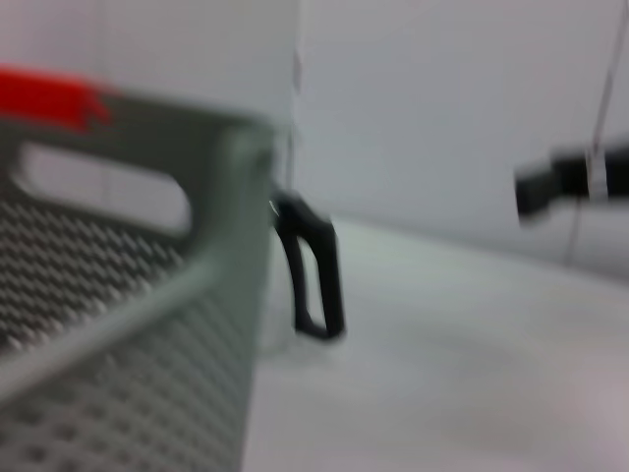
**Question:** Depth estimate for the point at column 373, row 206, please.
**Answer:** 85.2 centimetres

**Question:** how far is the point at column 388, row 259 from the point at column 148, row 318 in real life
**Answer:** 57.8 centimetres

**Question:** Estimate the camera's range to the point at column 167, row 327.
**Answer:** 18.1 centimetres

